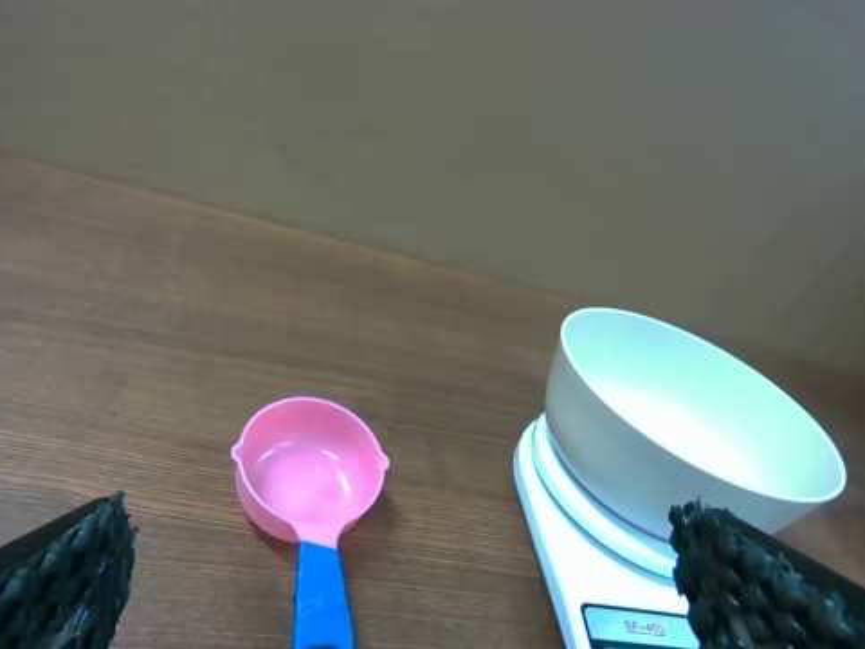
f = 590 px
> The white bowl at x=678, y=429 remains still. In the picture, must the white scale at x=606, y=561 travel down or up to get to it?
up
> In the photo, does the white scale at x=606, y=561 need to be moved right or left to come in line with the stationary gripper?
left
> Looking across the image horizontally, which side of the scoop at x=310, y=458 are the gripper fingers on?
right
